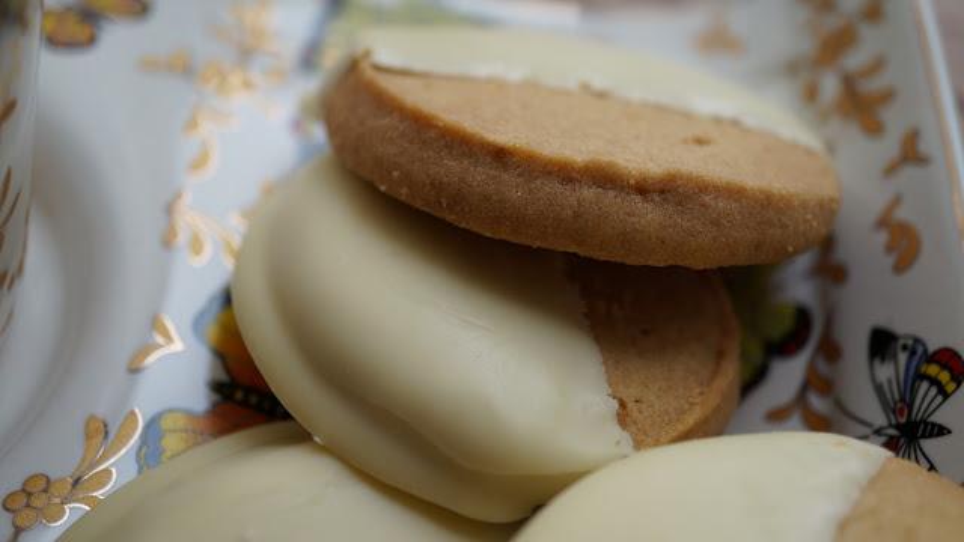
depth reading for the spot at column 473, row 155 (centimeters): 16
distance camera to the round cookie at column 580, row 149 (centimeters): 17
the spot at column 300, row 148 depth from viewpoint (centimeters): 21
